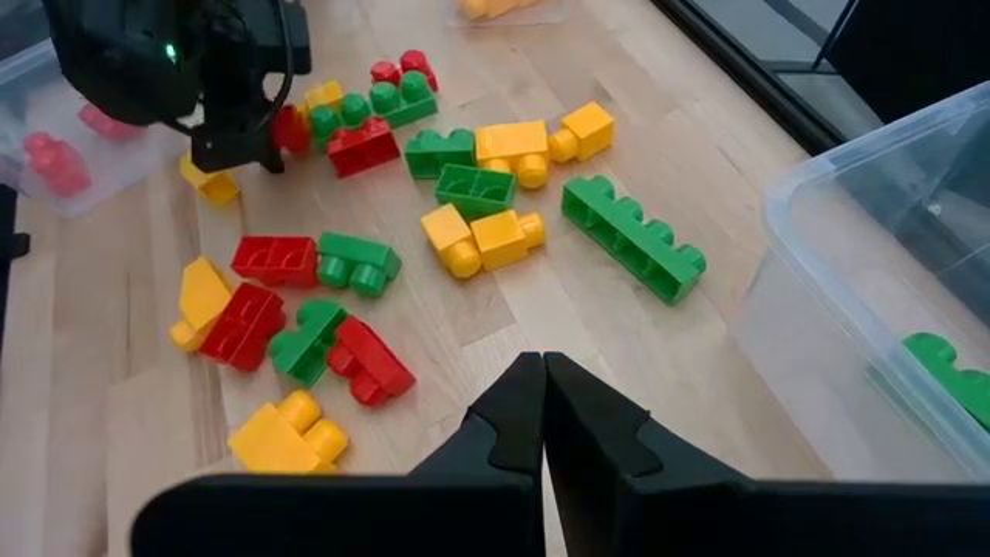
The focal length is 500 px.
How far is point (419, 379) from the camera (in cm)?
37.9
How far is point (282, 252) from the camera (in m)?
0.409
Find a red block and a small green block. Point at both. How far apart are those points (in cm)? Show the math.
Red block: at (362, 361), depth ≈ 36.0 cm
Small green block: at (297, 347), depth ≈ 37.0 cm
Gap in the image plane ≈ 5.2 cm
Depth gap = 37.0 − 36.0 = 1.0 cm
Straight-line distance = √(gap in the image plane² + depth gap²) = √(5.2² + 1.0²) = 5.3 cm
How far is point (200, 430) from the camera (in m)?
0.379
